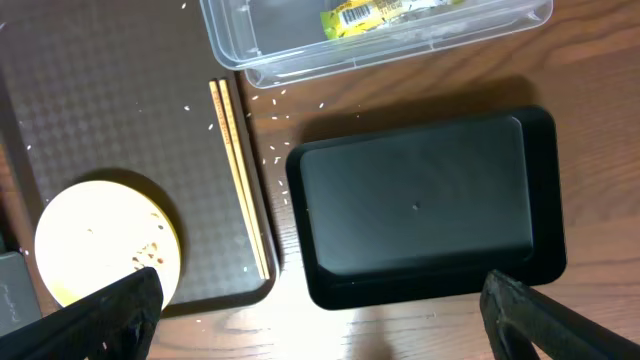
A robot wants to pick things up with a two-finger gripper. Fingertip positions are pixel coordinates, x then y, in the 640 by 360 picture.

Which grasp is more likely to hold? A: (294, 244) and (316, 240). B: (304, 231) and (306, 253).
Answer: A

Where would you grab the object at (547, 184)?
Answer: [[428, 263], [437, 308]]

